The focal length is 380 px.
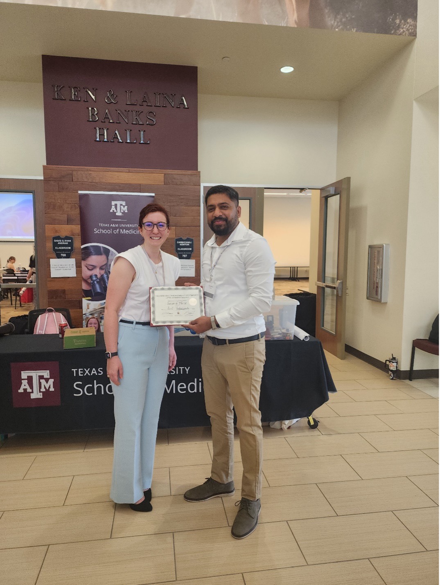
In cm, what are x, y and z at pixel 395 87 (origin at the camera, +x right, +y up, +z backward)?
(209, 245, -459)

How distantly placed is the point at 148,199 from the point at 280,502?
367 cm

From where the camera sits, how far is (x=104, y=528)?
6.89 ft

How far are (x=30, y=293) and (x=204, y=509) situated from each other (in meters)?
9.29

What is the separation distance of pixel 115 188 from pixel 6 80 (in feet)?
7.06

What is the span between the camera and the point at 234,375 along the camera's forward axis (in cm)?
208

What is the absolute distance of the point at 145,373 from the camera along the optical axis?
2.10 meters

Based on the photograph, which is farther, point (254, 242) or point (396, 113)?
point (396, 113)

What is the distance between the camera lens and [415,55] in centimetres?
422

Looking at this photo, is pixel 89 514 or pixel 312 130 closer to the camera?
pixel 89 514

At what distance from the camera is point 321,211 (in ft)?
20.2

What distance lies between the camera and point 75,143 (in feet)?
15.4

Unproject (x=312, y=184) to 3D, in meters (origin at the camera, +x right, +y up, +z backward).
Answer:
(1.45, 1.69, -6.01)

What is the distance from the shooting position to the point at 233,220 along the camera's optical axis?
81.2 inches

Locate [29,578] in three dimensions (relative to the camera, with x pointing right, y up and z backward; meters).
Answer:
(-0.88, -1.33, -1.78)

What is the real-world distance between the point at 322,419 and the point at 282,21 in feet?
12.8

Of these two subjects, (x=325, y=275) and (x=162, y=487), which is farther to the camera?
(x=325, y=275)

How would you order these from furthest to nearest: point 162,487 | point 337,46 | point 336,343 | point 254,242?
point 336,343
point 337,46
point 162,487
point 254,242

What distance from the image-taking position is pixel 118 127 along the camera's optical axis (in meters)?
4.77

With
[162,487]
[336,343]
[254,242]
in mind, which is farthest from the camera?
[336,343]

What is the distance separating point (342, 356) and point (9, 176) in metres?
5.08

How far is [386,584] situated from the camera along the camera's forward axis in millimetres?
1768

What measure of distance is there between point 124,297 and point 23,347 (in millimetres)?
1409
